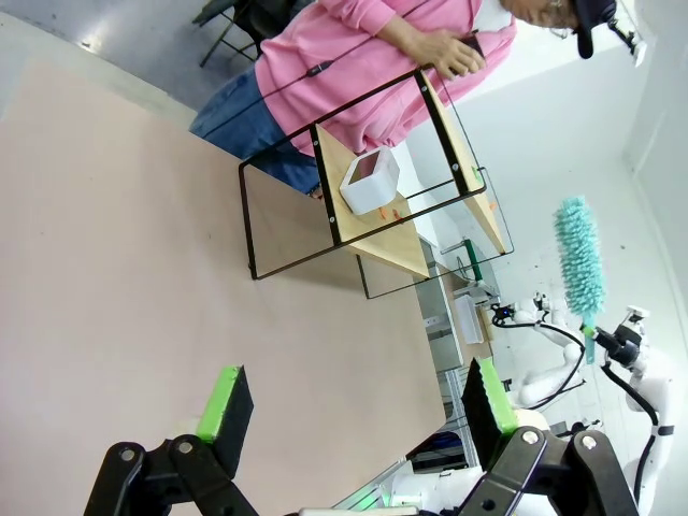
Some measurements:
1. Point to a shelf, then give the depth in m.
(342,218), 0.52 m
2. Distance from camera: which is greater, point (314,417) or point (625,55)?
Point (625,55), it's more distant.
